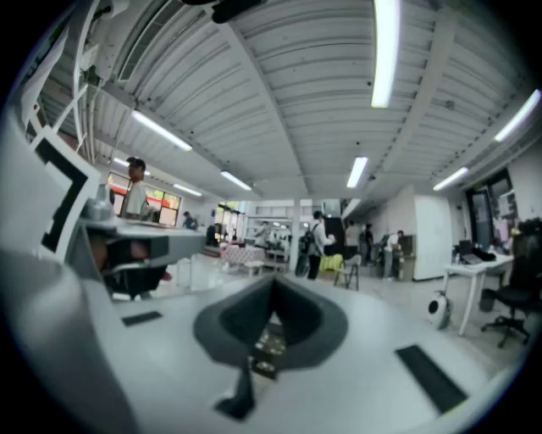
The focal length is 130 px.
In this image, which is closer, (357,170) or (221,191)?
(357,170)

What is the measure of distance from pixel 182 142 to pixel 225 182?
2.536 metres

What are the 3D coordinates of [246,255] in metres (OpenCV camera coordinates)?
(-0.690, 1.022, 2.982)

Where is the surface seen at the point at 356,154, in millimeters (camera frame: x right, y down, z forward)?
(1764, -1260, 2311)

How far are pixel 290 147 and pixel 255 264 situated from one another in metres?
2.459

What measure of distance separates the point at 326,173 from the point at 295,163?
1.179 m

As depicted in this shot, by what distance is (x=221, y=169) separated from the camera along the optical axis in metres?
3.160

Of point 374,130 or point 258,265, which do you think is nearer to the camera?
point 374,130

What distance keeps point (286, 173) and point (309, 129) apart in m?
1.670

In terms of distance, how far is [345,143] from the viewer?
2.080m

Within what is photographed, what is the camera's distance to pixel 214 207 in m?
6.577

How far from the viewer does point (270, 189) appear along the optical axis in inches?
188.09

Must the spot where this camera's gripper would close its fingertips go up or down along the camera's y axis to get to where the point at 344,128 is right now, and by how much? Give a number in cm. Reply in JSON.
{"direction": "up", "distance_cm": 147.6}

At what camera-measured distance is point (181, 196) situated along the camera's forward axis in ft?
18.109

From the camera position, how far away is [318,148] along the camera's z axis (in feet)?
7.760

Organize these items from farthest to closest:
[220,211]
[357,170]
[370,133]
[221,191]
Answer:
[220,211] → [221,191] → [357,170] → [370,133]

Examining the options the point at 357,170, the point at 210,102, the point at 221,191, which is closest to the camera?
the point at 210,102

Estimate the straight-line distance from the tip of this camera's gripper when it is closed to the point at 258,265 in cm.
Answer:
275.2

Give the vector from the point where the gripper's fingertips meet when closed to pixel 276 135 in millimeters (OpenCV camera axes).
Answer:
(46, -1497, 2029)

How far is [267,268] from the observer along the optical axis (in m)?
4.050

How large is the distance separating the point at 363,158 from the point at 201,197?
682.1 cm

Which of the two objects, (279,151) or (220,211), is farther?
(220,211)

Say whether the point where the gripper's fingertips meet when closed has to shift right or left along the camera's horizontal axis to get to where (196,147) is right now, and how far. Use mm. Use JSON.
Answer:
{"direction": "left", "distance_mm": 1715}

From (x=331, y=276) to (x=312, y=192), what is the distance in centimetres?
292.6

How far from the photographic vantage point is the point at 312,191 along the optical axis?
4624 millimetres

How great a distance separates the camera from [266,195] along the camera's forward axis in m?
5.351

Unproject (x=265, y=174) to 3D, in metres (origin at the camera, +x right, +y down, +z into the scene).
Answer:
(-0.263, -1.172, 3.688)
